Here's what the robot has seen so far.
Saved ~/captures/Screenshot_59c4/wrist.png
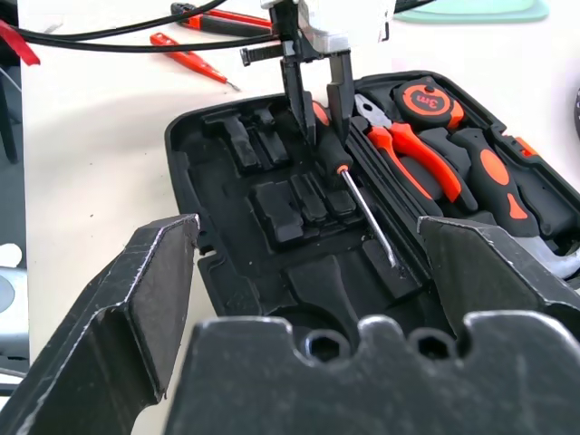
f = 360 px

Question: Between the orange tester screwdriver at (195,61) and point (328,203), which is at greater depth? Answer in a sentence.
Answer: The orange tester screwdriver at (195,61) is more distant.

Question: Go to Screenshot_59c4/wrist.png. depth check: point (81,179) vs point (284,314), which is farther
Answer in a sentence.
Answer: Point (81,179) is farther.

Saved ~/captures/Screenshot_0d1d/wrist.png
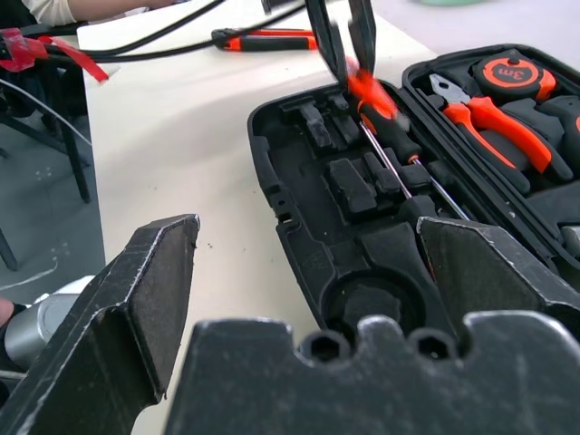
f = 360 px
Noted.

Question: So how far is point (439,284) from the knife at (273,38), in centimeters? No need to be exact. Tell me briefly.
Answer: Approximately 42cm.

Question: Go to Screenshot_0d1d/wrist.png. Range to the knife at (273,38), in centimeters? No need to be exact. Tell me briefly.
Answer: Somewhere near 44cm.

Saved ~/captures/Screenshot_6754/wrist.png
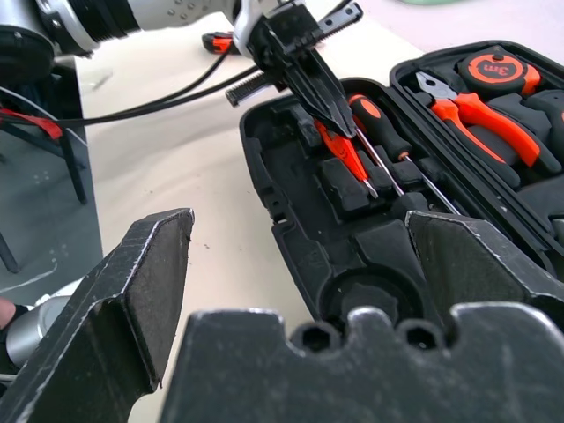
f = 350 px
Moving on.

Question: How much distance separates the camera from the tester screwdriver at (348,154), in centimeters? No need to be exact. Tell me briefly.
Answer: 27cm, roughly.

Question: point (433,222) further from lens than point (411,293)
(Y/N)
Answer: N

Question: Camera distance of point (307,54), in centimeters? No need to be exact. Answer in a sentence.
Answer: Point (307,54) sits about 26cm away.

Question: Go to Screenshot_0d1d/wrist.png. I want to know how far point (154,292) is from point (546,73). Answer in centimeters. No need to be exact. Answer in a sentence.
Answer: It's about 38cm.

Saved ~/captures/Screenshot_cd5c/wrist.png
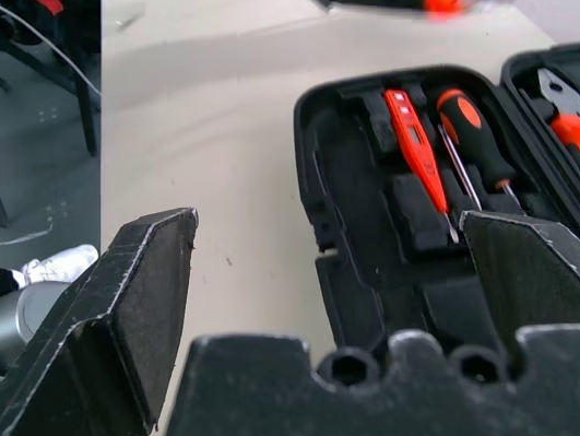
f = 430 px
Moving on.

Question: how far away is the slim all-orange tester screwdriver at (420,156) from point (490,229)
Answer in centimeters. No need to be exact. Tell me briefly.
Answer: About 18cm.

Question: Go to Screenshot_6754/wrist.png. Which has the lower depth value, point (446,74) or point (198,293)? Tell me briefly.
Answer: Should be point (198,293).

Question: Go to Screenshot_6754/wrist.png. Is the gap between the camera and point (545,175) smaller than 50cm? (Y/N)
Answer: Y

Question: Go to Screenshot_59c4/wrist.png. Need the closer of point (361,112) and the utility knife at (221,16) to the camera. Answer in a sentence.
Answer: Point (361,112) is closer to the camera.

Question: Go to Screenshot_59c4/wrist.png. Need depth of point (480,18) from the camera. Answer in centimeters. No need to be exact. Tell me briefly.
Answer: 55cm, roughly.

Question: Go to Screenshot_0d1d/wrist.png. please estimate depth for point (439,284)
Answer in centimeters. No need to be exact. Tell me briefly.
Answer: Maybe 9cm.

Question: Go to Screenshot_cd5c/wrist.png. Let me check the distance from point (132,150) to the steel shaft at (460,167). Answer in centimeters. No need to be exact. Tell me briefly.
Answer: 23cm or so.

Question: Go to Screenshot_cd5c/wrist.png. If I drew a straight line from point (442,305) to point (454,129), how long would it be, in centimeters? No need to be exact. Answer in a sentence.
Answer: I get 13cm.

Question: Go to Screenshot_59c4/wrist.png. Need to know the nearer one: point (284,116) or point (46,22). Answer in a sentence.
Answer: The nearer one is point (284,116).

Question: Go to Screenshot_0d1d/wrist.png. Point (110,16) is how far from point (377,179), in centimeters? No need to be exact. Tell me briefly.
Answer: Roughly 87cm.

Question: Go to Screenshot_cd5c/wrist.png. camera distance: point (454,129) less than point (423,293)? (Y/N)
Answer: N

